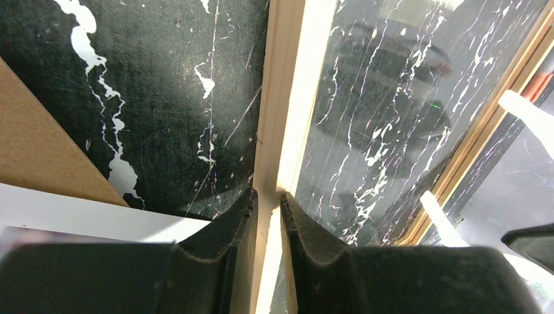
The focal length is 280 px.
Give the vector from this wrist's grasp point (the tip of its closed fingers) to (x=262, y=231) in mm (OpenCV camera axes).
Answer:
(-3, 24, 16)

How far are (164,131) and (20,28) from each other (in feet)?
0.164

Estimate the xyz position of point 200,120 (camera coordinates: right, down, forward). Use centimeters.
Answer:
(-3.0, -1.6, 11.7)

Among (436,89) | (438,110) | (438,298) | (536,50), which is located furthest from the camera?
(536,50)

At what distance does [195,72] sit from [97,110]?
0.115 ft

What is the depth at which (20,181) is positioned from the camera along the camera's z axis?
8.6cm

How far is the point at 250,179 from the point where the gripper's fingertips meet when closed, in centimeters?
1.4

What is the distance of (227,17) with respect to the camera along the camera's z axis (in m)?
0.100

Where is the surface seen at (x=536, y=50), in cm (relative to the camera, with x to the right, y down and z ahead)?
(28.5, -11.8, 30.2)

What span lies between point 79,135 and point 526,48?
0.410 m

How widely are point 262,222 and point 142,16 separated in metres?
0.114

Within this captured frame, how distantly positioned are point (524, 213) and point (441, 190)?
394 millimetres

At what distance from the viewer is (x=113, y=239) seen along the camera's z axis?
11.8 centimetres

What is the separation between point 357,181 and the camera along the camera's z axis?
0.241 m

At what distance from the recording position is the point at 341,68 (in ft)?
0.490

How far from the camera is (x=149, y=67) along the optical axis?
0.094m

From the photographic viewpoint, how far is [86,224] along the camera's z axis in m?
0.106

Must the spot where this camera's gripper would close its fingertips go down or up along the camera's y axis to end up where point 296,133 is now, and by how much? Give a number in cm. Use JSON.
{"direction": "up", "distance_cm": 3.0}

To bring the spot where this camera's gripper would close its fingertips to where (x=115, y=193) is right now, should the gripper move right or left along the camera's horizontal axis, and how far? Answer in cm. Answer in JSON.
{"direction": "left", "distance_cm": 5.8}

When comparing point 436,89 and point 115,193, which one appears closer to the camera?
point 115,193

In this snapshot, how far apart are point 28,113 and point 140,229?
0.208 ft

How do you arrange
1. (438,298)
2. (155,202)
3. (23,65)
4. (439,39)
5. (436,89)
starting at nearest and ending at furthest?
1. (438,298)
2. (23,65)
3. (155,202)
4. (439,39)
5. (436,89)

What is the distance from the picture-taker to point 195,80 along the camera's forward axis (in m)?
0.106

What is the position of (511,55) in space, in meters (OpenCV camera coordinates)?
(0.245, -0.106, 0.286)

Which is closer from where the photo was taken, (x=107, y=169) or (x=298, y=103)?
(x=107, y=169)

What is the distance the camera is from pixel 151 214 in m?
0.121

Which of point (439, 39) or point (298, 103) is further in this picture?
point (439, 39)
